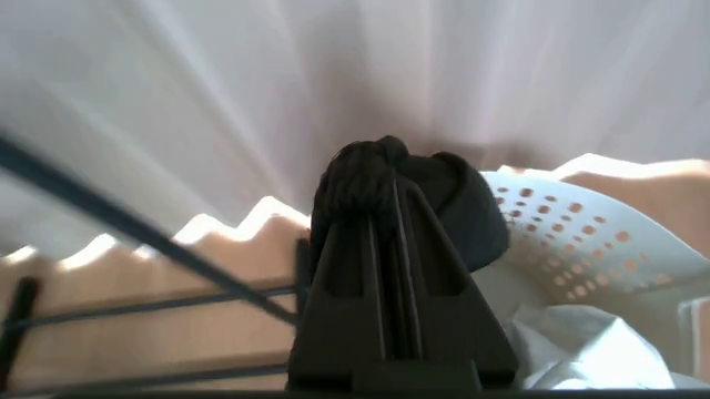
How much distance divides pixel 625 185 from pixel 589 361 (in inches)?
25.98

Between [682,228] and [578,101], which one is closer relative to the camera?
[578,101]

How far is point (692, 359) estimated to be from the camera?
0.375 meters

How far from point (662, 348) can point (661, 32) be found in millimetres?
435

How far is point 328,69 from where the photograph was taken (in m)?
0.536

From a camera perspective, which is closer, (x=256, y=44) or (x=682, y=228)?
(x=256, y=44)

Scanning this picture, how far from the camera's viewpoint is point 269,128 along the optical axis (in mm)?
612

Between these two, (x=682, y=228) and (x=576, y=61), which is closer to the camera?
(x=576, y=61)

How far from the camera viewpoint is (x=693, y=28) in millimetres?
510

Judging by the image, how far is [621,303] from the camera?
51.1cm

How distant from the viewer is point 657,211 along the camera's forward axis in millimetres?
799

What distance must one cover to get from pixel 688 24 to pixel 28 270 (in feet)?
5.029

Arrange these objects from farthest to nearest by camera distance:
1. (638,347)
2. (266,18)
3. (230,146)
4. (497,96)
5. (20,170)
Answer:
(230,146)
(497,96)
(266,18)
(638,347)
(20,170)

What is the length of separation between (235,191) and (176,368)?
0.413 meters

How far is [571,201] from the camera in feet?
1.742

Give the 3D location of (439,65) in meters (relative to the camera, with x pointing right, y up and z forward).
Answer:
(0.131, 0.203, 0.546)

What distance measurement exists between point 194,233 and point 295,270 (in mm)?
309

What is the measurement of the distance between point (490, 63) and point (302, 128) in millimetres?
326

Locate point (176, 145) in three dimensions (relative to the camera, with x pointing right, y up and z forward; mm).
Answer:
(-324, 99, 660)

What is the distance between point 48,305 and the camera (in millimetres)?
928

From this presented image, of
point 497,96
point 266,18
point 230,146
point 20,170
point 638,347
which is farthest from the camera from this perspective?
point 230,146

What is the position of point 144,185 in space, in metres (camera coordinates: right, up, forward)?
(-0.451, 0.030, 0.774)

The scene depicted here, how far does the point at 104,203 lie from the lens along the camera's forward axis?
29.4 centimetres
